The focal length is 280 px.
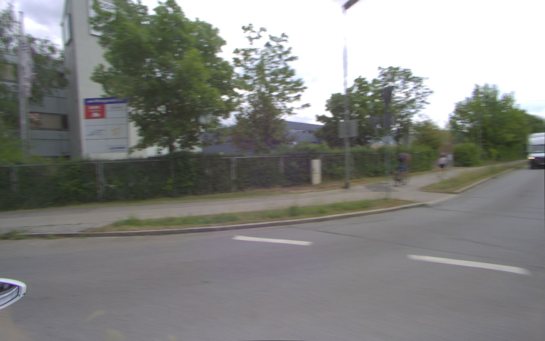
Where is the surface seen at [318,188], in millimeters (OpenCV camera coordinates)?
(2320, 639, 14338)

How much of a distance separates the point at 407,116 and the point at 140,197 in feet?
80.0

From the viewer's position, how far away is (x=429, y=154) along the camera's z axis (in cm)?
2713

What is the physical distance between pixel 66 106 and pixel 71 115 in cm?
302

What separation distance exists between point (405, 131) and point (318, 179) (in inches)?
506

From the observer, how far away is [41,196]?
445 inches

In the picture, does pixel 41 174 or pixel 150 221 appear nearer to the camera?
pixel 150 221

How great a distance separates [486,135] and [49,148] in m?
56.6

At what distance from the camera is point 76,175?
11.6 meters

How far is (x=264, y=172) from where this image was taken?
15.3 meters

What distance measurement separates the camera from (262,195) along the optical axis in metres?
11.9

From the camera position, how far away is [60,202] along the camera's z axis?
37.7 feet

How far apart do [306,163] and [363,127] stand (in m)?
6.67

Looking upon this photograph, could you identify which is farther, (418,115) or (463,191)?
(418,115)

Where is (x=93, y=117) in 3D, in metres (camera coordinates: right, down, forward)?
(-8.09, -2.54, 12.61)

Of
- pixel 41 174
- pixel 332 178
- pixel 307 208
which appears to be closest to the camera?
pixel 307 208

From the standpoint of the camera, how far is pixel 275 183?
15.7 m

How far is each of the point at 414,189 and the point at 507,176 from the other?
1090 centimetres

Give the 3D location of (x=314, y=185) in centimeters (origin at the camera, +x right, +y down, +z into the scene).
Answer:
(247, 57, 1642)

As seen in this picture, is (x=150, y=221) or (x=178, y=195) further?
(x=178, y=195)

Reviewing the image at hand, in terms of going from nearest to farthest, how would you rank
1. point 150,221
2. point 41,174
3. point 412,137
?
point 150,221
point 41,174
point 412,137

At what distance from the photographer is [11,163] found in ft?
36.6

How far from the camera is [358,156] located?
19.4 meters
